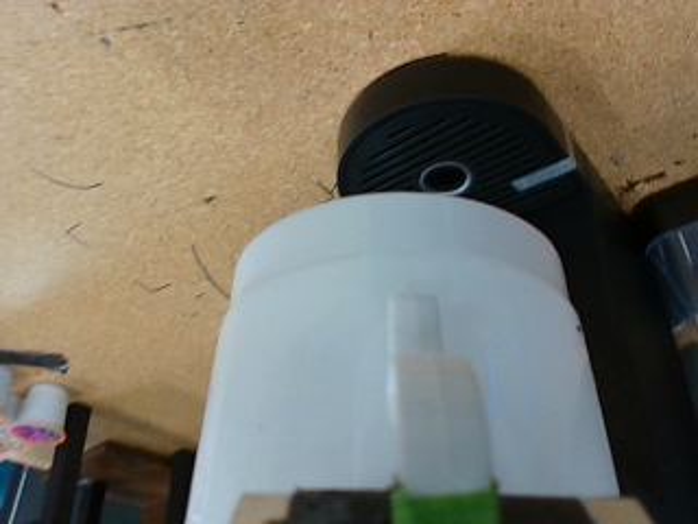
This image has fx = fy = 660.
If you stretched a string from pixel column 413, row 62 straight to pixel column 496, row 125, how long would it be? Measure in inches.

They're about 2.0 inches apart.

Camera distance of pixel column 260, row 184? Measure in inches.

Roughly 16.1 inches from the viewpoint.

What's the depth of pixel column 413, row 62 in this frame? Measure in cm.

Its depth is about 33.1 centimetres.

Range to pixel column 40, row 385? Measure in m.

0.647 metres or so.

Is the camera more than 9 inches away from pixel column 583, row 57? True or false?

true

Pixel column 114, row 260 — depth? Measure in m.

About 0.477 metres from the camera.

